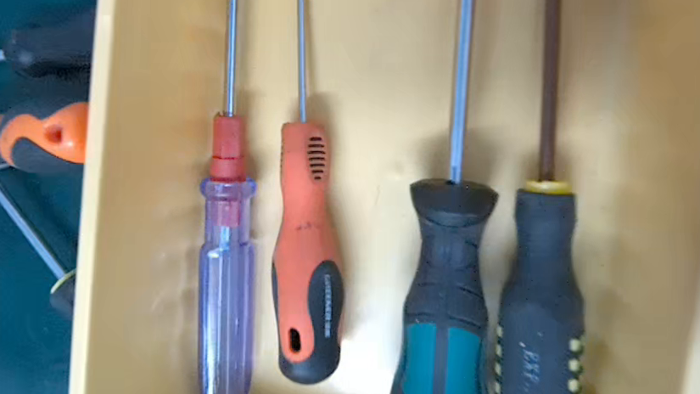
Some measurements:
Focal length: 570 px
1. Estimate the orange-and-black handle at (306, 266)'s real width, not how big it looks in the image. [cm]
2.3
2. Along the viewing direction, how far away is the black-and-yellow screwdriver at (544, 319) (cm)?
17.8
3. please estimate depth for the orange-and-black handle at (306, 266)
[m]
0.199
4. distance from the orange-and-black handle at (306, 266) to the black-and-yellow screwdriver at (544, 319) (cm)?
7.7
